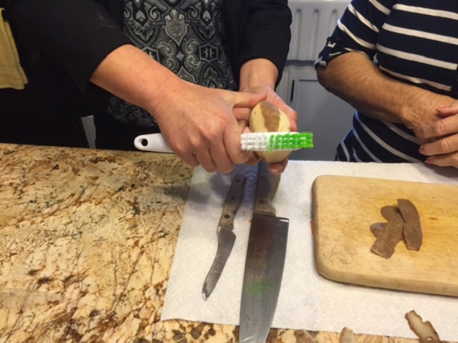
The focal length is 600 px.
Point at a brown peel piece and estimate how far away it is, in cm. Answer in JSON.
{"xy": [411, 224], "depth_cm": 84.6}
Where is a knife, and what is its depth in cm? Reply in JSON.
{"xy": [224, 233], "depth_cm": 86.4}
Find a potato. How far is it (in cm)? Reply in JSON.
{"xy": [270, 124], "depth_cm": 82.8}
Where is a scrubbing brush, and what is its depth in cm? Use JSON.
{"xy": [246, 142], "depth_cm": 79.3}
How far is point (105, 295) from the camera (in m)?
0.80
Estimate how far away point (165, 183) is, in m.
0.96
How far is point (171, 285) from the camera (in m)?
0.81
